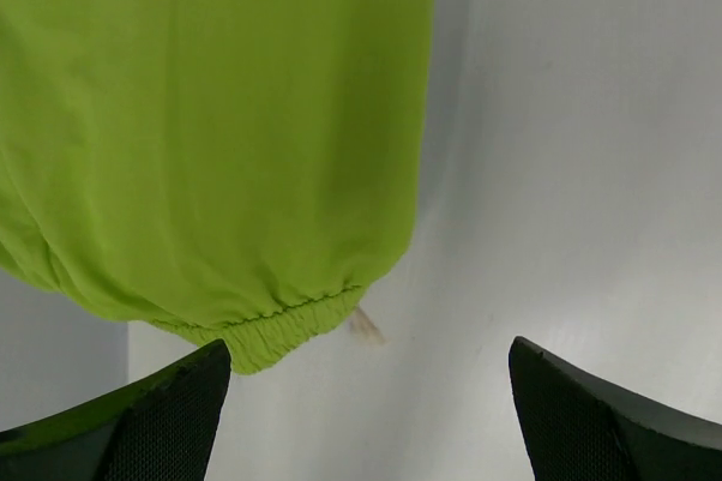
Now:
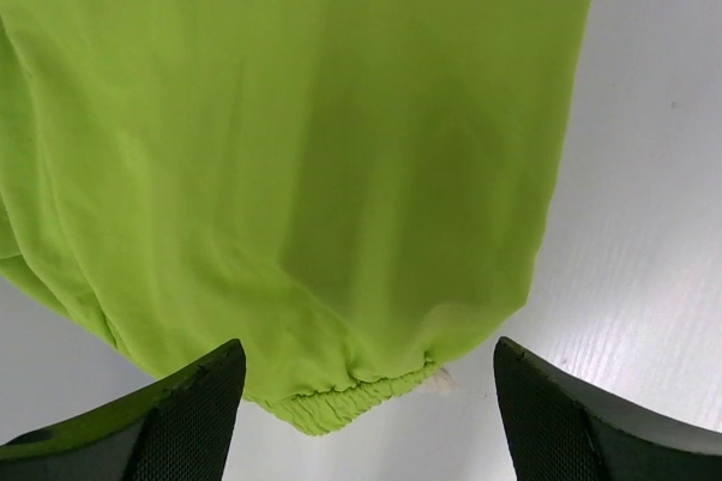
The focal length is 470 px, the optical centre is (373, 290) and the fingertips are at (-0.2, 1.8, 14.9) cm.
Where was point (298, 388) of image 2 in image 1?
[227, 314]
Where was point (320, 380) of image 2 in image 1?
[248, 306]
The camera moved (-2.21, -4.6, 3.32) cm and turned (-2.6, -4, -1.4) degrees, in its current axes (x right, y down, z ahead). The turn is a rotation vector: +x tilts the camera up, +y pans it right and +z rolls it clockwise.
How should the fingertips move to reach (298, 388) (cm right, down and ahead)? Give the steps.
Match in image 1: (227, 314)
Lens distortion: small
Without the rotation = (227, 314) rotated by (2.6, 4, 1.4) degrees = (262, 289)
Parallax in y = 289 - 388 = -99 px
Pixels from centre = 289 - 290 = -1 px
Depth = (focal length * move down - pixels from centre * move ahead) / parallax = (470 * (-4.6) - (-1) * 3.32) / (-99) = (-2162 - (-3.32)) / (-99) = -2158.68 / (-99) = 21.8 cm
Right of the camera = (x - centre x) * depth / focal length = (298 - 373) * 21.8 / 470 = -3.5 cm
Down from the camera = (y - centre y) * depth / focal length = (388 - 290) * 21.8 / 470 = 4.5 cm
From the fingertips = (right, down, depth) - fingertips = (-3.5, 4.5, 21.8) - (-0.2, 1.8, 14.9) = (-3.3, 2.7, 6.9) cm
Would the fingertips close on that exact spot? no
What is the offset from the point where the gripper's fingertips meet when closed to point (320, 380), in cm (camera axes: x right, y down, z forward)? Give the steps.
Match in image 1: (248, 306)
Lens distortion: small
Without the rotation = (248, 306) rotated by (2.6, 4, 1.4) degrees = (283, 282)
Parallax in y = 282 - 380 = -98 px
Pixels from centre = 282 - 290 = -8 px
Depth = (focal length * move down - pixels from centre * move ahead) / parallax = (470 * (-4.6) - (-8) * 3.32) / (-98) = (-2162 - (-26.56)) / (-98) = -2135.44 / (-98) = 21.8 cm
Right of the camera = (x - centre x) * depth / focal length = (320 - 373) * 21.8 / 470 = -2.5 cm
Down from the camera = (y - centre y) * depth / focal length = (380 - 290) * 21.8 / 470 = 4.2 cm
From the fingertips = (right, down, depth) - fingertips = (-2.5, 4.2, 21.8) - (-0.2, 1.8, 14.9) = (-2.3, 2.4, 6.9) cm
Would the fingertips close on that exact spot? no
